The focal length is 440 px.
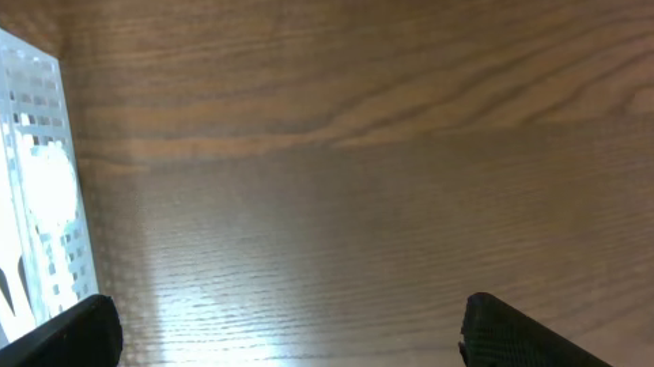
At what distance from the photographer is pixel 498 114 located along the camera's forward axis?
342 mm

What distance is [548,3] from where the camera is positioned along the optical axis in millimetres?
337

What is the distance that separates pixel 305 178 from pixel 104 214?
0.156m

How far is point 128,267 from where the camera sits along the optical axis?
0.329m

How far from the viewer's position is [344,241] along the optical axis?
0.342m

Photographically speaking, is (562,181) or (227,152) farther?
(562,181)

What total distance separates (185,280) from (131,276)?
42mm

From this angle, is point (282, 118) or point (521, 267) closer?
point (282, 118)

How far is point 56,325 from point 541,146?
0.348 metres

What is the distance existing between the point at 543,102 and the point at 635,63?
74 millimetres

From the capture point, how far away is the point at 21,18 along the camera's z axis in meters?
0.303

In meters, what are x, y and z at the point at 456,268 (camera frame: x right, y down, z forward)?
(0.098, 0.065, 0.351)

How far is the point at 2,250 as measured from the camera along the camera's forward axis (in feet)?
1.001

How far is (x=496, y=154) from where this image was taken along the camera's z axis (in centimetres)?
34.5

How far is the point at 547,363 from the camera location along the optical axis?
0.071 metres

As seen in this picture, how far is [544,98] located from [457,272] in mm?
146

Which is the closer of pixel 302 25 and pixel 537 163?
pixel 302 25

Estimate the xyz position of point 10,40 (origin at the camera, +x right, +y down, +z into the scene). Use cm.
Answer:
(-18.7, -8.5, 23.9)

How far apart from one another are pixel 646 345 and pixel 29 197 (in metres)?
0.453

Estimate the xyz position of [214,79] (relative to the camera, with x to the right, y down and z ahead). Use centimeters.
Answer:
(-8.4, -7.8, 32.1)

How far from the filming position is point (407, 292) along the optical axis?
0.350 metres
